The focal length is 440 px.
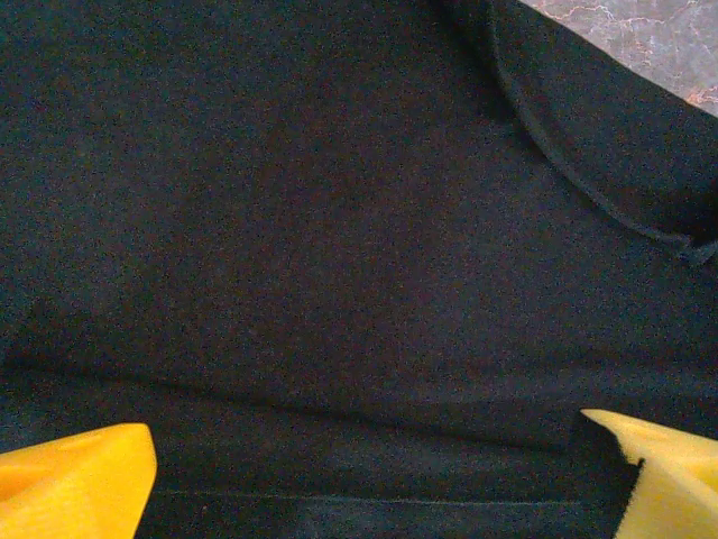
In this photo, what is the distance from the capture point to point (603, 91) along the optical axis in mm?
236

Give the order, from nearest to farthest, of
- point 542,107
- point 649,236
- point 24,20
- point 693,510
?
point 693,510 < point 24,20 < point 542,107 < point 649,236

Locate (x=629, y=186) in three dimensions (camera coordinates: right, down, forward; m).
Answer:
(0.154, -0.046, 0.243)

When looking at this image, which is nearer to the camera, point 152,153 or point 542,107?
point 152,153

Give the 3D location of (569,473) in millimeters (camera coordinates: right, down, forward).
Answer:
(118, 111, 240)

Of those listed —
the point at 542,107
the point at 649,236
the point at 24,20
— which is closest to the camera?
the point at 24,20

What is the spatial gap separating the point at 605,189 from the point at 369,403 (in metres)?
0.17

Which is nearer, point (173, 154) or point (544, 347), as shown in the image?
point (173, 154)

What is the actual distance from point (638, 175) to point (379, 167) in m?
0.15

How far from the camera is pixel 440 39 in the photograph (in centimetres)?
20.7

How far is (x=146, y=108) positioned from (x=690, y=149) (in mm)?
290

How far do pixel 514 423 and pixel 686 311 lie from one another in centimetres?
12.9

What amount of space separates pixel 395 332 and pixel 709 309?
7.94 inches

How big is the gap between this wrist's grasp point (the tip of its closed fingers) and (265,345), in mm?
103

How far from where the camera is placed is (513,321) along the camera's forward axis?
0.23 metres

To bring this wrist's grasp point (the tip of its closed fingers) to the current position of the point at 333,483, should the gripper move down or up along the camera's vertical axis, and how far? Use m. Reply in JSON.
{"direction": "down", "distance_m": 0.062}

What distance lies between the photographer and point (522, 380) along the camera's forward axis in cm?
23.0

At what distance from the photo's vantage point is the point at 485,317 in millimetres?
222

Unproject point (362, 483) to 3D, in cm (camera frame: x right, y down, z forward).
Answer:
(0.4, 9.9, 20.5)

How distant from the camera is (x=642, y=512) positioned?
2.80 inches

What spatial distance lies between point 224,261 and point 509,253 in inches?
5.49

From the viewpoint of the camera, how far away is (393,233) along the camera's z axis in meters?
0.20

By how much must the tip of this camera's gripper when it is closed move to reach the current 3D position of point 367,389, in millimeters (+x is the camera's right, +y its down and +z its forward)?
(5, 20, 109)

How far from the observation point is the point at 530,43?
220 millimetres

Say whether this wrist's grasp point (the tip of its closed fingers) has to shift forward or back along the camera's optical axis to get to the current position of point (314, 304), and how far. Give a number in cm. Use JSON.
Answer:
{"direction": "forward", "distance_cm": 10.1}

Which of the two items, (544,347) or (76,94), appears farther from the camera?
(544,347)

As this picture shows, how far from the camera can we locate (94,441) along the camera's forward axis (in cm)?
8.1
